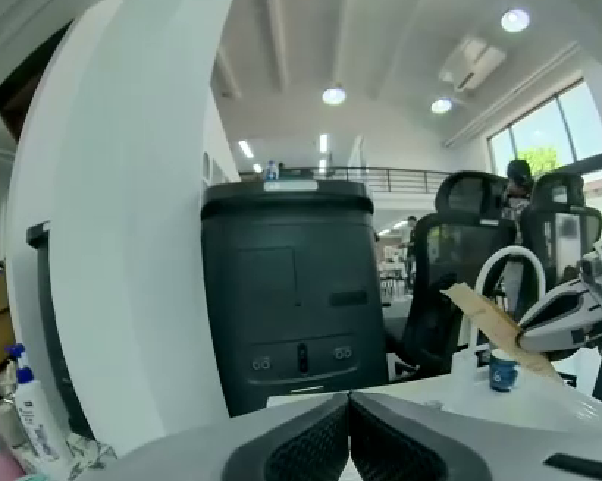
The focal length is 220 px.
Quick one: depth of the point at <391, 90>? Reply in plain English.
Close to 500.8 cm.
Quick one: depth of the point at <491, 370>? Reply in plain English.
Close to 34.1 cm.
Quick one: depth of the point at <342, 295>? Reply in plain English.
Close to 59.2 cm.
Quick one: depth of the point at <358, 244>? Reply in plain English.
Close to 62.7 cm.
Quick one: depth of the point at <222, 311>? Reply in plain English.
Close to 56.8 cm.
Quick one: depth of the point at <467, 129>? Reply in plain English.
Close to 483.8 cm.
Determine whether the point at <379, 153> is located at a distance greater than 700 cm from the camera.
No
